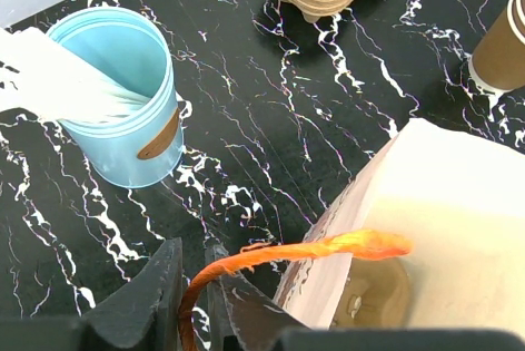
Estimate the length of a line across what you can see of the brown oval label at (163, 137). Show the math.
Physical span ≈ 4.6 cm
Edges: (145, 159), (178, 120)
Span in pixels = √((178 - 145)² + (159 - 120)²) = 51 px
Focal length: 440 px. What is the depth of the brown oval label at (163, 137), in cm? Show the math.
Depth = focal length × physical span / span in pixels = 440 × 4.6 / 51 = 39.7 cm
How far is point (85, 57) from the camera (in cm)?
38.4
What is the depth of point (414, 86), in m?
0.489
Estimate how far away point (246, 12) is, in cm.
52.0
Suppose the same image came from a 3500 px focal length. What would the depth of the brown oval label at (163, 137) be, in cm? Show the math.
Depth = focal length × physical span / span in pixels = 3500 × 4.6 / 51 = 315.7 cm
